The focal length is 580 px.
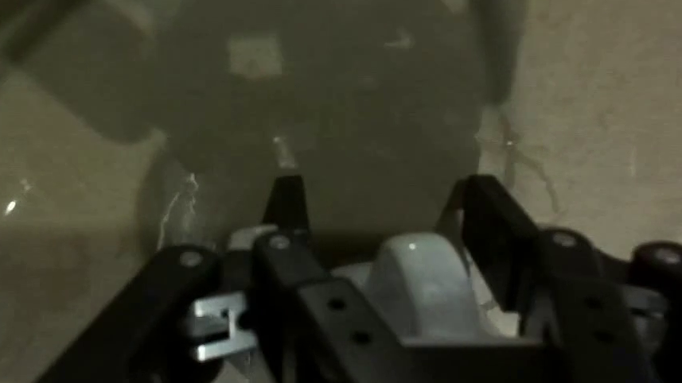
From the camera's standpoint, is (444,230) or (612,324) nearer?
(612,324)

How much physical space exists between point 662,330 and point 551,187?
0.218 feet

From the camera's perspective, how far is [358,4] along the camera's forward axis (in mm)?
147

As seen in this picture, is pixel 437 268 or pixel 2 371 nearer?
pixel 437 268

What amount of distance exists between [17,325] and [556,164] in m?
0.170

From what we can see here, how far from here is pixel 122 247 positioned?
0.547 ft

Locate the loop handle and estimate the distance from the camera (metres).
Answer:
(428, 288), 0.136 metres

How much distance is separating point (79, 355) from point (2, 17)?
0.090 metres

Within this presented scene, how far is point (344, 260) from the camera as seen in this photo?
18.3cm

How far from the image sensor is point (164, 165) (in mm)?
157

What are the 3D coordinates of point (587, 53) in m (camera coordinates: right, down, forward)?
(0.067, -0.038, 0.166)

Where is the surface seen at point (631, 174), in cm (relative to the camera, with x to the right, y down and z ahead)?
(8.8, -0.6, 18.8)

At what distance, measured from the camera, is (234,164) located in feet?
0.529

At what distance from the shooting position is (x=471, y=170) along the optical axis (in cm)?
17.7

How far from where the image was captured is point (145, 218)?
0.537 feet

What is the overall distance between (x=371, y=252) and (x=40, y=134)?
3.99 inches

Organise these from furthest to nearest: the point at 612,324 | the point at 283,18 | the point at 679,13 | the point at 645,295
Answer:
the point at 679,13
the point at 283,18
the point at 645,295
the point at 612,324

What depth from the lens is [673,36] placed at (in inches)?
6.64
